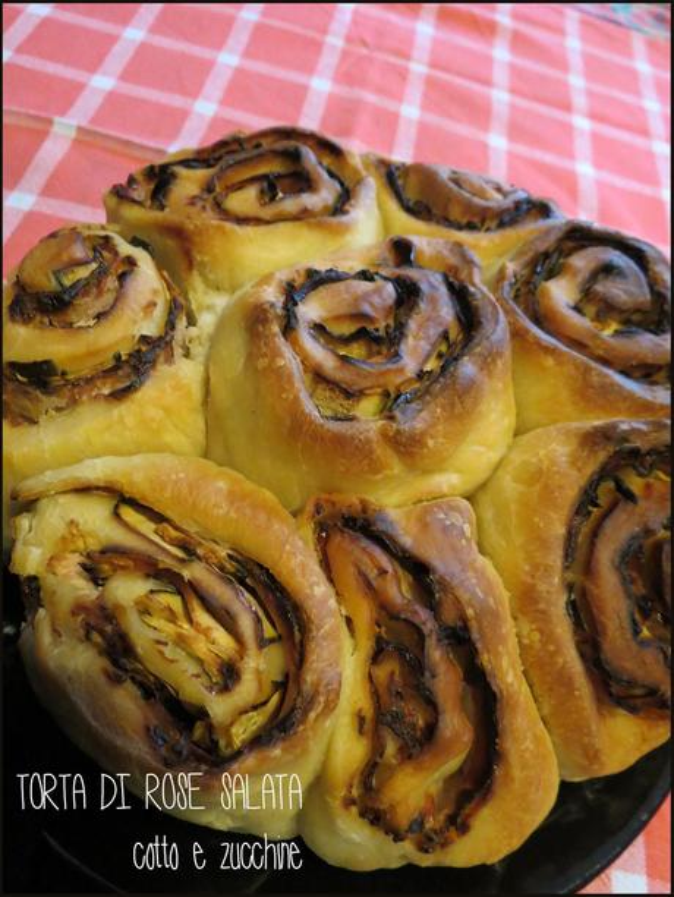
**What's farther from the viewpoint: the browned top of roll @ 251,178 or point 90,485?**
The browned top of roll @ 251,178

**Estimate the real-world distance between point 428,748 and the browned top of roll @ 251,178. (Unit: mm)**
203 millimeters

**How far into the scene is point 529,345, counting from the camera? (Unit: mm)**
417 millimeters

